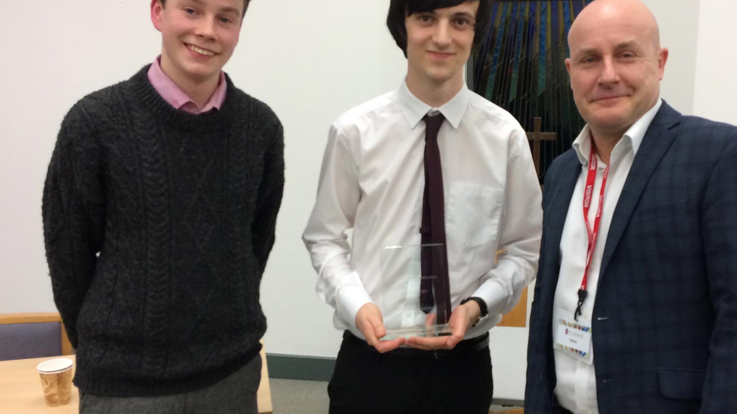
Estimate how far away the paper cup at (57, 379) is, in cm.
161.4
